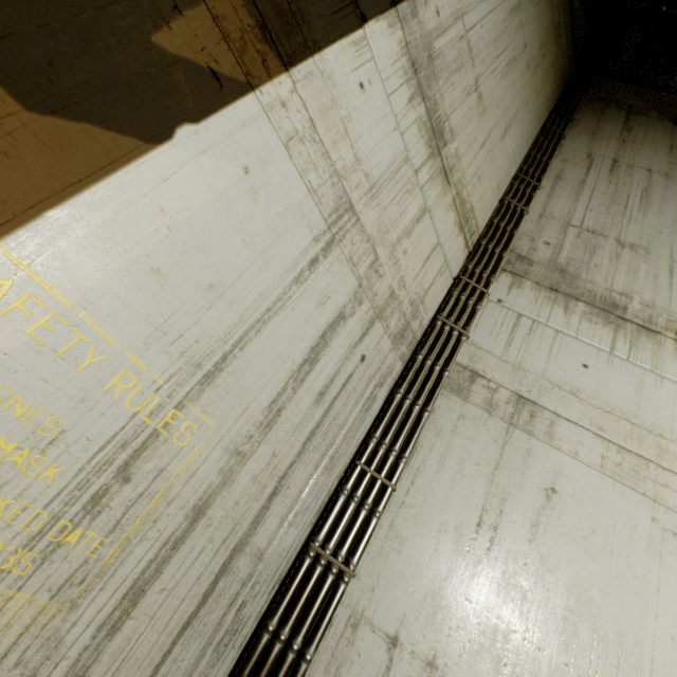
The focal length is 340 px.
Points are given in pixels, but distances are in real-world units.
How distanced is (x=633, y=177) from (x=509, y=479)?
14.9ft

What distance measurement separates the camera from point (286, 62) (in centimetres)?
178

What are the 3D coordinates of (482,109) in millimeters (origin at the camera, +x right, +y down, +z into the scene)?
(1497, -2375, 3510)

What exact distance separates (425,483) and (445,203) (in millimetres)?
2389

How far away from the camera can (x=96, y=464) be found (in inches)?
51.1

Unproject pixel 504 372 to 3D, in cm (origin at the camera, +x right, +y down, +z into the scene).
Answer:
(138, 29, 282)

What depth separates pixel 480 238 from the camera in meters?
3.55

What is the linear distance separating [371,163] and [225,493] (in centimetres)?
222

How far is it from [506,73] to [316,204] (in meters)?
3.58

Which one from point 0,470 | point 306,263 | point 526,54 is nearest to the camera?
point 0,470

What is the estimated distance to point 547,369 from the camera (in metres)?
2.85

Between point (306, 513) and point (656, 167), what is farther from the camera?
point (656, 167)

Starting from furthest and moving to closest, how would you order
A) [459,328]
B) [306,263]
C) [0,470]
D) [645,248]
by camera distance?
[645,248] → [459,328] → [306,263] → [0,470]

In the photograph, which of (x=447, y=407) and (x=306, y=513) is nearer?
(x=306, y=513)

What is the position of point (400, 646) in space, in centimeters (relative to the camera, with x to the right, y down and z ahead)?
(35, 172, 189)

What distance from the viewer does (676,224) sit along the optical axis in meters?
3.91

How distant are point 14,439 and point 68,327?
0.40 metres

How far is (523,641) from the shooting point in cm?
192

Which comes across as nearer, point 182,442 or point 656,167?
point 182,442

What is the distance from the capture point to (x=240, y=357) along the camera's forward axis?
171 centimetres

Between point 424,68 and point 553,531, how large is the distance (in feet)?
11.6

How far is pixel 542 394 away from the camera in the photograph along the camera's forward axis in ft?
8.96

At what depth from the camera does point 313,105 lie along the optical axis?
6.32 ft
